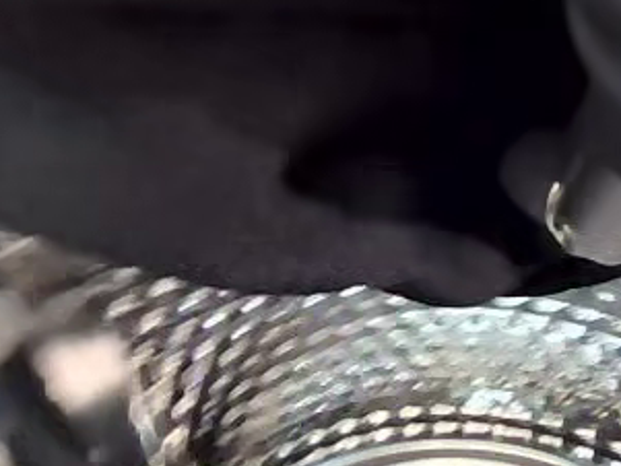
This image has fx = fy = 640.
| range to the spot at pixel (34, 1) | 0.09m |
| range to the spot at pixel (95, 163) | 0.11m |
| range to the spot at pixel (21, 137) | 0.10m |
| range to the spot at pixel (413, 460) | 0.52m |
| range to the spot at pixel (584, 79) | 0.09m |
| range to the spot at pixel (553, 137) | 0.09m |
